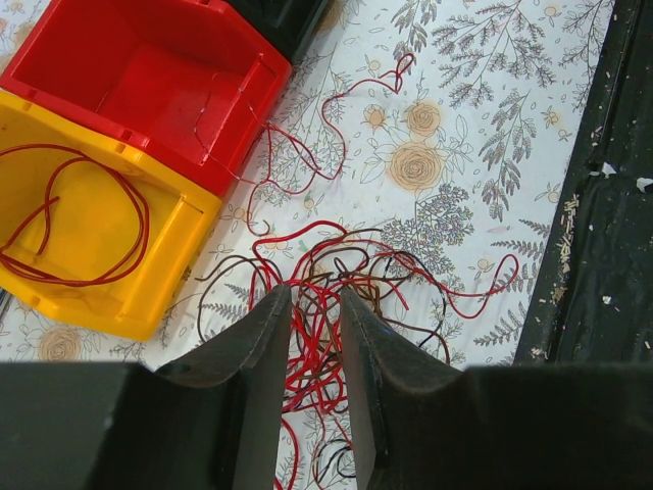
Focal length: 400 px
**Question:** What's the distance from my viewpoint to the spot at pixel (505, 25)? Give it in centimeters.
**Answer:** Around 32.8 cm.

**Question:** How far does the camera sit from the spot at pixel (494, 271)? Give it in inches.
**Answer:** Around 11.4 in.

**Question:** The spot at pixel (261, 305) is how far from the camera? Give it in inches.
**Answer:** Around 4.7 in.

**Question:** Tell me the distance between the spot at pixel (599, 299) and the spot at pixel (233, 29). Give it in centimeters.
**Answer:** Around 32.6 cm.

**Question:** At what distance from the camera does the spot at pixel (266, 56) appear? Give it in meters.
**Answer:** Around 0.303 m.

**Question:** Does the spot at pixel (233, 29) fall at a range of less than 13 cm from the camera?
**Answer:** No.

